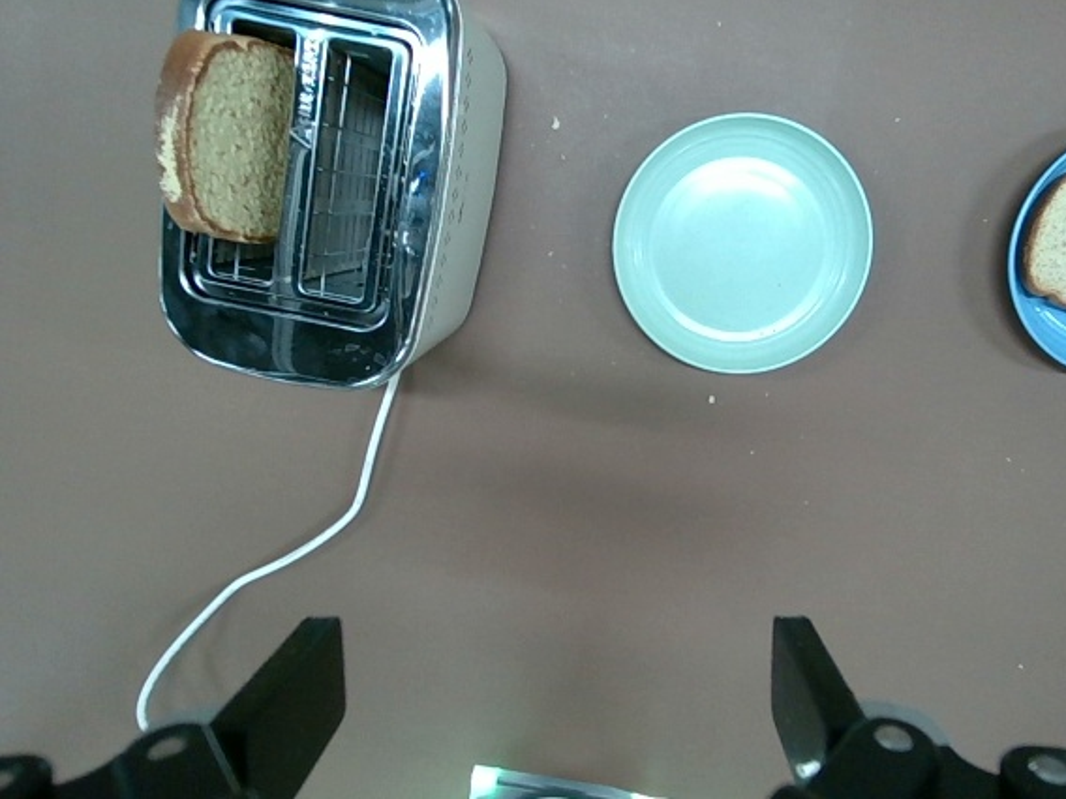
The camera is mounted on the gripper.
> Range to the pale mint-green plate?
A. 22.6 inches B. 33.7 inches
A. 22.6 inches
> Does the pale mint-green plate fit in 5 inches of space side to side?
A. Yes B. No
B. No
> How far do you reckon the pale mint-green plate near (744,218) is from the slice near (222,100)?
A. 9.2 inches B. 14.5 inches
B. 14.5 inches
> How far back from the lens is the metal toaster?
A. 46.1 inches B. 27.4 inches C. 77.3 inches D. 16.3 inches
D. 16.3 inches
